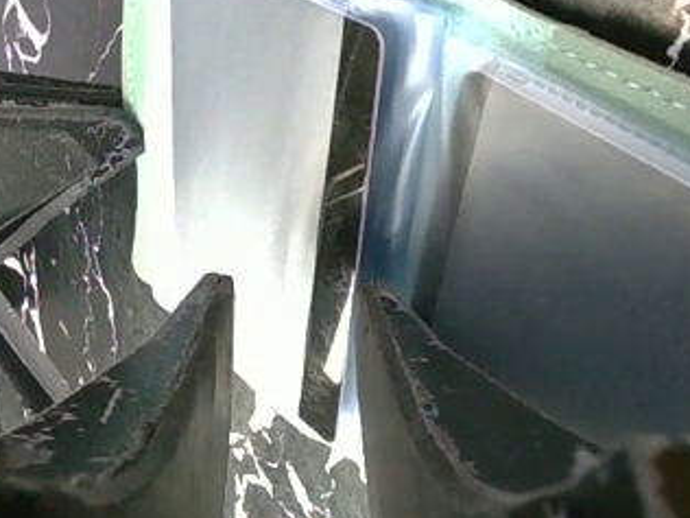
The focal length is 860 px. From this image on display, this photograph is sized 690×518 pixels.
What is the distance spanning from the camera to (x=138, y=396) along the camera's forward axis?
0.305 ft

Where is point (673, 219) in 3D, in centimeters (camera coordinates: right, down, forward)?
(3.9, -0.5, 10.3)

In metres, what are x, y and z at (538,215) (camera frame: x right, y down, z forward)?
(0.026, -0.006, 0.118)

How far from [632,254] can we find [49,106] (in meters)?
0.129

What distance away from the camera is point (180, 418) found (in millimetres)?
88

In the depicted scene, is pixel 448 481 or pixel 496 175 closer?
pixel 448 481

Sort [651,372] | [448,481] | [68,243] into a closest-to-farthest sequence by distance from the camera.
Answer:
1. [448,481]
2. [651,372]
3. [68,243]

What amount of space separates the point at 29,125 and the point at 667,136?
134mm

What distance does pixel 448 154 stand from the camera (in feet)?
0.415

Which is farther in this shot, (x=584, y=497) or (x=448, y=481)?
(x=448, y=481)

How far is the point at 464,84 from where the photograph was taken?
120mm

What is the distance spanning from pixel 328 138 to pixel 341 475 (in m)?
0.085

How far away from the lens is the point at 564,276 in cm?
11.8

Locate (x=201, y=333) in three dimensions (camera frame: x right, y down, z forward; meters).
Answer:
(-0.019, 0.010, 0.115)

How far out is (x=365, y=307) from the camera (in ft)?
0.440

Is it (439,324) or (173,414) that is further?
(439,324)

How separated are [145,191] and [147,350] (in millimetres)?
98

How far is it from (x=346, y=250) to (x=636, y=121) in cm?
5.8

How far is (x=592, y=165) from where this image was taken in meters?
0.109

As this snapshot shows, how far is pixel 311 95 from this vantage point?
0.462ft

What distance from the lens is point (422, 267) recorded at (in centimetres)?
13.8

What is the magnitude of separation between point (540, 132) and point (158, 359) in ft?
0.188

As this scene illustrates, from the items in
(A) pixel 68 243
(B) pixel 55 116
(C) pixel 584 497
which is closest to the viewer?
(C) pixel 584 497
